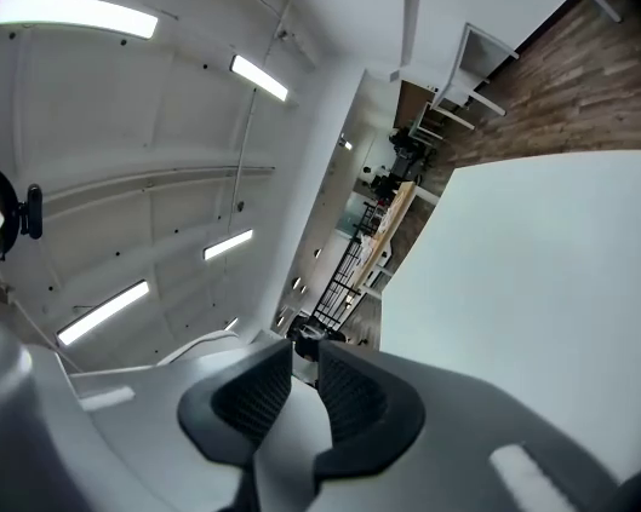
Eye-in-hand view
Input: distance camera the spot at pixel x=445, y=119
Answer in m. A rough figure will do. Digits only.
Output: 3.49
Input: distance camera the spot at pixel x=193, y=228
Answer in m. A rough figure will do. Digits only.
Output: 2.70
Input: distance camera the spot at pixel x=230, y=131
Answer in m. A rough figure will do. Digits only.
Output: 2.29
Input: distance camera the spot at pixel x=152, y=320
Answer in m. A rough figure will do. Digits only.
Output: 2.58
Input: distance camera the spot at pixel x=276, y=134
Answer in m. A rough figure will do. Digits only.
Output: 3.29
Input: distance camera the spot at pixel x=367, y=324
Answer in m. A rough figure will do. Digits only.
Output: 2.94
